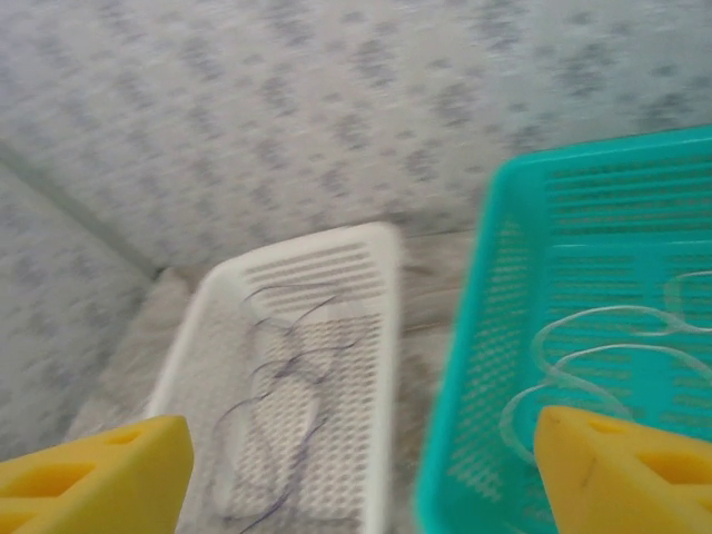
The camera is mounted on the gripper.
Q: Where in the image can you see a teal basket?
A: [490, 279]
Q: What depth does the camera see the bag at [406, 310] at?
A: I can't find the bag in this picture.
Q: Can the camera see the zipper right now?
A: No
